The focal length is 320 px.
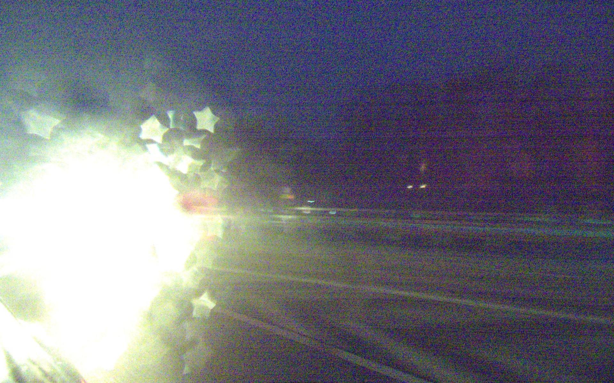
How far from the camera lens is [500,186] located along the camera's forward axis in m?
32.6

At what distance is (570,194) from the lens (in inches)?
1158

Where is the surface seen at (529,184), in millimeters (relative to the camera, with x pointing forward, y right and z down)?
(31598, 22491, -589)

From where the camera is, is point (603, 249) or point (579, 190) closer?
point (603, 249)

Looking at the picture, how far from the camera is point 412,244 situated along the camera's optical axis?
13.3 metres

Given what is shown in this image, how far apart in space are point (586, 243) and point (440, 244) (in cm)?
459

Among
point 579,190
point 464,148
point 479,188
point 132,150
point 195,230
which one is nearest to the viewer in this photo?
point 195,230

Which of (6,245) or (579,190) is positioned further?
(579,190)

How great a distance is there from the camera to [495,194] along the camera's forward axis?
1306 inches

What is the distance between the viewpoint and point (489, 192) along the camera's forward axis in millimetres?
32582

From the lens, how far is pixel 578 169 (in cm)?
3613

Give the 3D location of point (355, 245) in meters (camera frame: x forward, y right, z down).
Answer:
(12.47, 2.09, 2.10)

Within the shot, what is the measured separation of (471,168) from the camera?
40.3 meters

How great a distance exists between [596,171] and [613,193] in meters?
13.8

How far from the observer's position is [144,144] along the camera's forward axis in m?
77.0

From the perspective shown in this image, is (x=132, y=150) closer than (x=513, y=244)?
No

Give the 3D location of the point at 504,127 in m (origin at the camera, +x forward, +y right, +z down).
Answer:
(41.29, 26.22, -7.96)

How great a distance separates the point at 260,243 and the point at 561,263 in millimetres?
9756

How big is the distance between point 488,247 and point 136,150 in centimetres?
7722

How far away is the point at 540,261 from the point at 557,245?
2.65m

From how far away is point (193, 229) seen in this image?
63.5ft

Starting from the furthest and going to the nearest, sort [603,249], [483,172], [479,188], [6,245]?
[483,172] → [479,188] → [603,249] → [6,245]

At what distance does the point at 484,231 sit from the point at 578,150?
3452 centimetres
